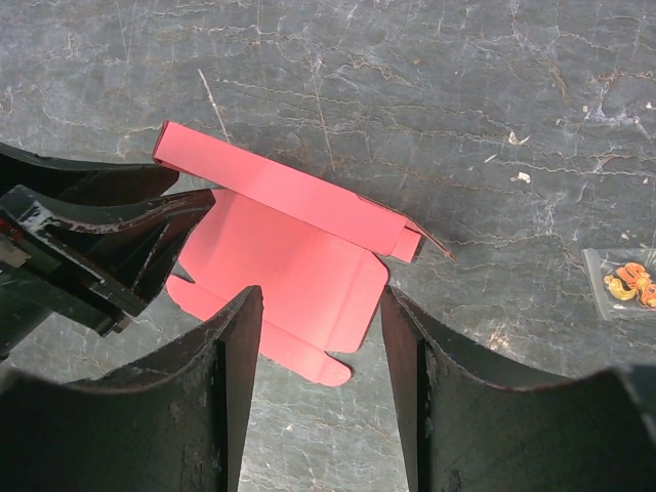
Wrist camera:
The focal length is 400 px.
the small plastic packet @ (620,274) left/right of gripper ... right
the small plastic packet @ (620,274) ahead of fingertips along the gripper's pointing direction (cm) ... 5
